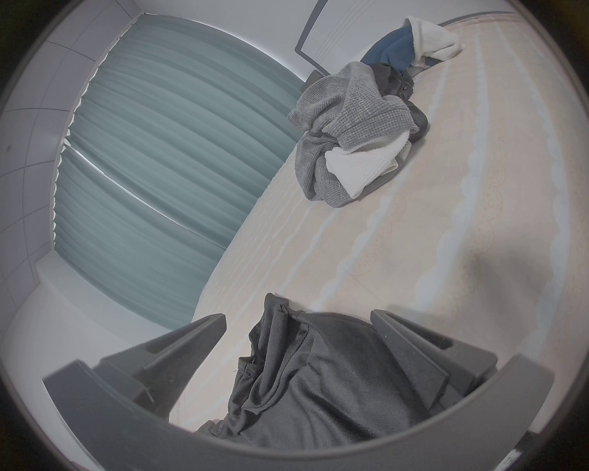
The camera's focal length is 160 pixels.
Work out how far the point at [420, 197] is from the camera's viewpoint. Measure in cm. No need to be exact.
Looking through the camera, the point at [420, 197] is about 12 centimetres away.
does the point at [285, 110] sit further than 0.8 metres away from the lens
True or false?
true
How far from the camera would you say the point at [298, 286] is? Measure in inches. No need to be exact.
The camera is separated from the point at [298, 286] by 8 inches.
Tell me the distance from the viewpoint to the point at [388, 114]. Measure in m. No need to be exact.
The camera sees the point at [388, 114] at a depth of 0.12 metres.
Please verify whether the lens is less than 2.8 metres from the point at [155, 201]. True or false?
true
